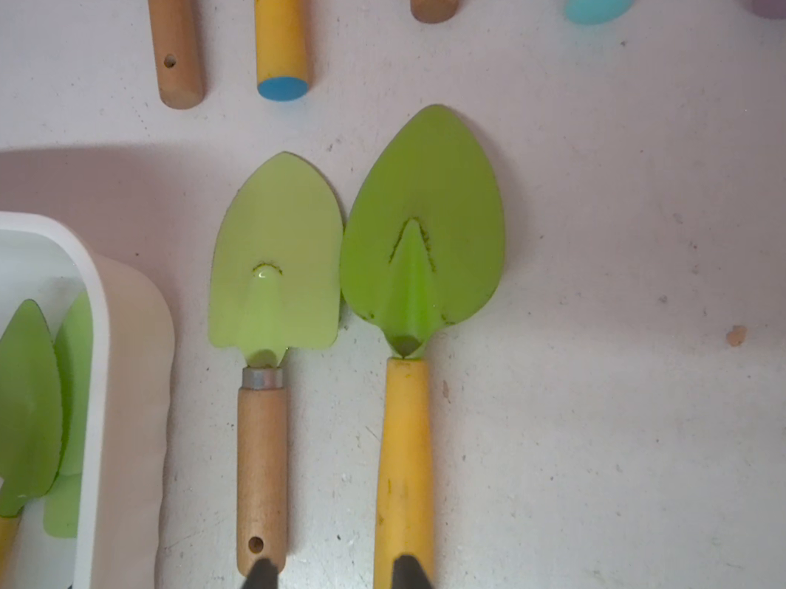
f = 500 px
Operator: As seen in this image, should the gripper go down or up to line up with the shovel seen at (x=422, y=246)?
Robot: up
Operator: For the yellow handle seen at (x=408, y=465) to reach the location of the green blade seen at (x=275, y=283), what distances along the camera's left/right, up/down and forward/back are needed? Give it in cm. Use signs: + is left and up and forward.
Robot: 5.7, 6.9, 4.0
Operator: With respect to the shovel, is the green blade on the right or the left as seen in the photo?
Robot: left
Operator: Is advancing the gripper 6 cm enough to take its fingertips past the shovel? Return a boolean.
Robot: False
